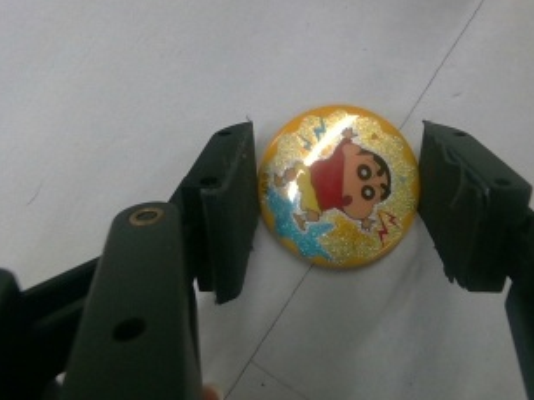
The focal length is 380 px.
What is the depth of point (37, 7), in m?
0.111
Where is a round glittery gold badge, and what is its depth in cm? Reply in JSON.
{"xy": [339, 184], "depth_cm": 9.2}
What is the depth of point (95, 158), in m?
0.107
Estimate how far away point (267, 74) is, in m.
0.110
